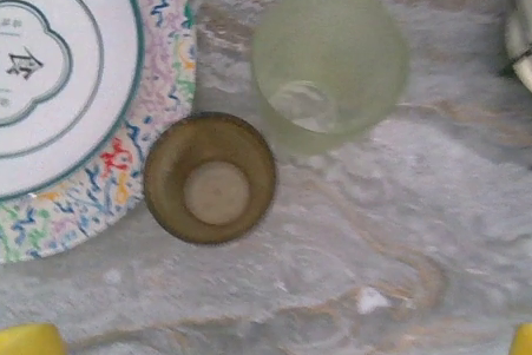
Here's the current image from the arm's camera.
Prompt: Is it false that the squiggle-rimmed plate at x=149, y=103 sits left of the photo's centre?
a. no
b. yes
Response: a.

Prompt: Suppose a hand passes sideways just in front of the lens, blocking the pale green cup at x=329, y=67 earlier than the brown cup at x=210, y=179. From which side, right or left, did it enter?
a. right
b. left
Response: a.

Prompt: From the camera's viewpoint, would 'go left of the pale green cup at x=329, y=67' be a good hint for finding the brown cup at x=210, y=179?
a. yes
b. no
Response: a.

